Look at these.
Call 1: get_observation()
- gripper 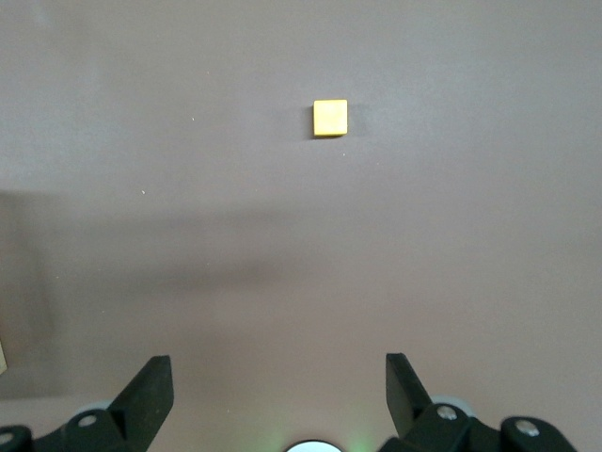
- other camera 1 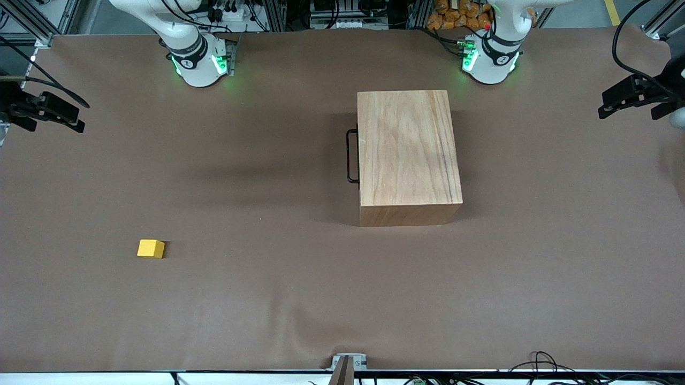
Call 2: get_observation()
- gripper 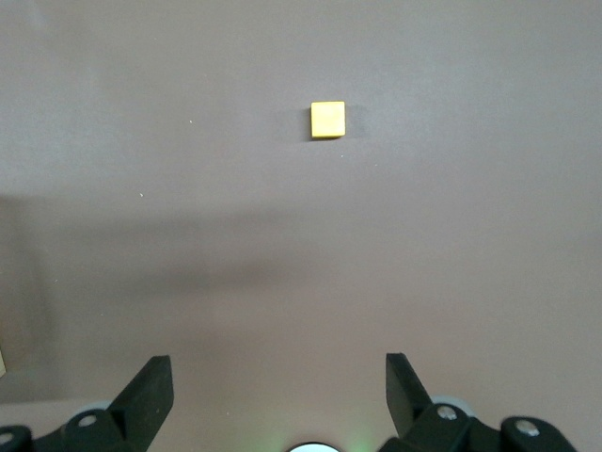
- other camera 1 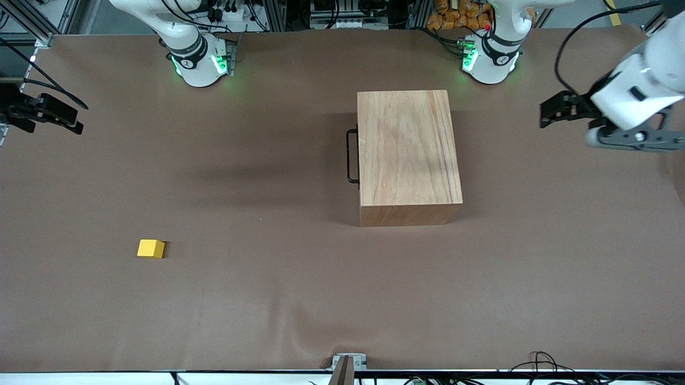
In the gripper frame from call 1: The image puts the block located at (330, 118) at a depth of 557 millimetres.
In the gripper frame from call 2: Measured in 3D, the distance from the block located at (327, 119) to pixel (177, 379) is 555 millimetres.
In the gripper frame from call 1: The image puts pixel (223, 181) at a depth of 622 millimetres.
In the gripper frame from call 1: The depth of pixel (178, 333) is 681 millimetres.
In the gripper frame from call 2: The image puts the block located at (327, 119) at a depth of 556 millimetres.
